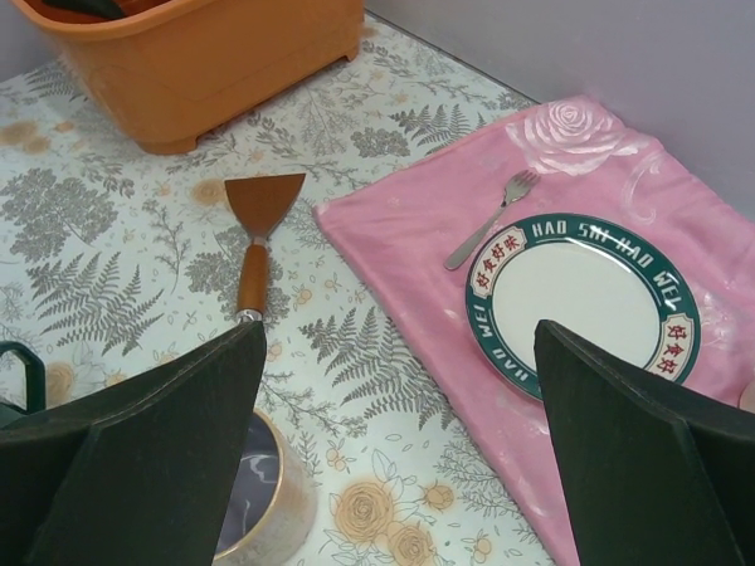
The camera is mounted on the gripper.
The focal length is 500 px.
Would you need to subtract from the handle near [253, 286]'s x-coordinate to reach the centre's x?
no

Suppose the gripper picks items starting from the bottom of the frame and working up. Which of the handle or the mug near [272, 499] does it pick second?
the handle

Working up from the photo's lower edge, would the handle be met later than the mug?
yes

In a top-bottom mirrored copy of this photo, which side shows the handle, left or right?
left

